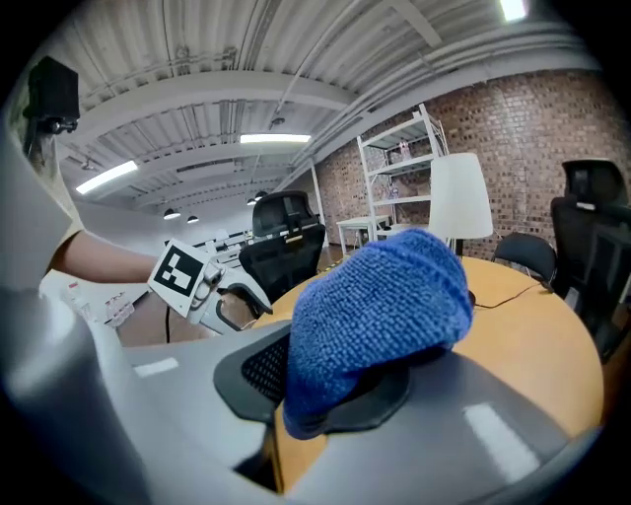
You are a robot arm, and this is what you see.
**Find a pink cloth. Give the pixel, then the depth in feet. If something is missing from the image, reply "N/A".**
N/A

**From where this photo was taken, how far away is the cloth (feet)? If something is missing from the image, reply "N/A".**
0.2

